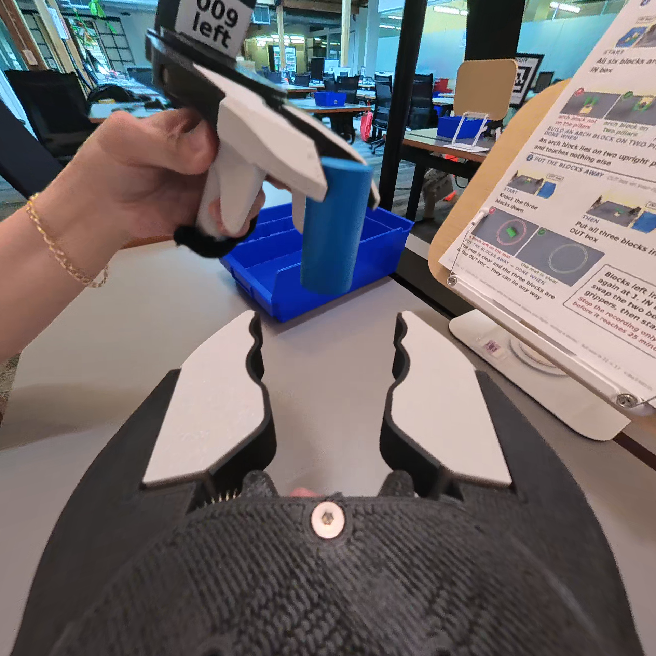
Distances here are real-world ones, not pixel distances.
Query: Quick check: how far is pixel (112,609) from pixel (392,217)? A rough figure will do.
Result: 56 centimeters
Query: what is the distance from camera to pixel (392,217) minus the distance to pixel (112,609)
A rough figure will do.
Result: 48 centimeters
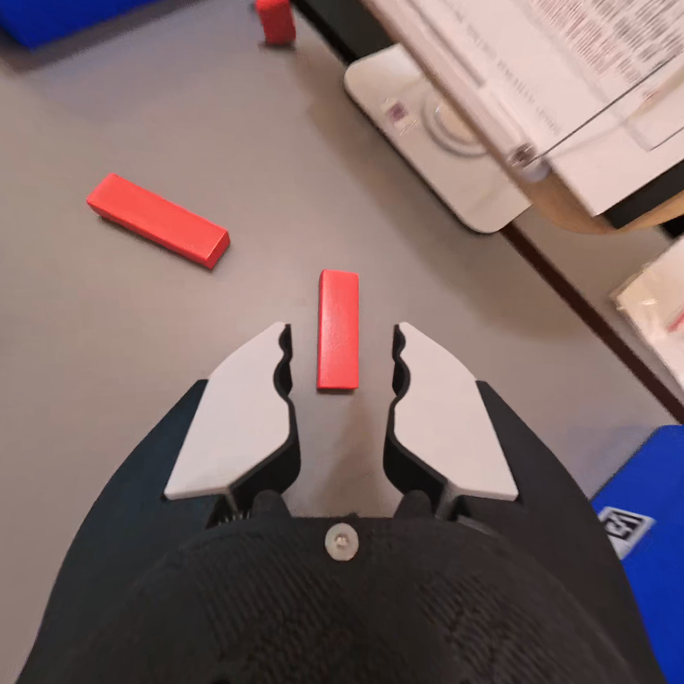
Query: Quick check: how far is pixel (154,143) from pixel (137,217)? A rough figure will do.
Result: 8 centimeters
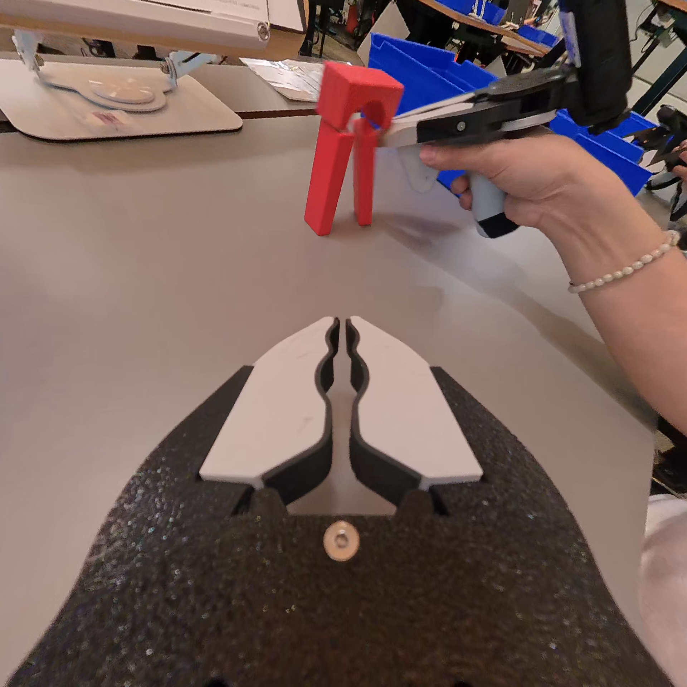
Query: Quick check: how far is pixel (369,402) from pixel (216,364)? A rough figure will do.
Result: 14 centimeters
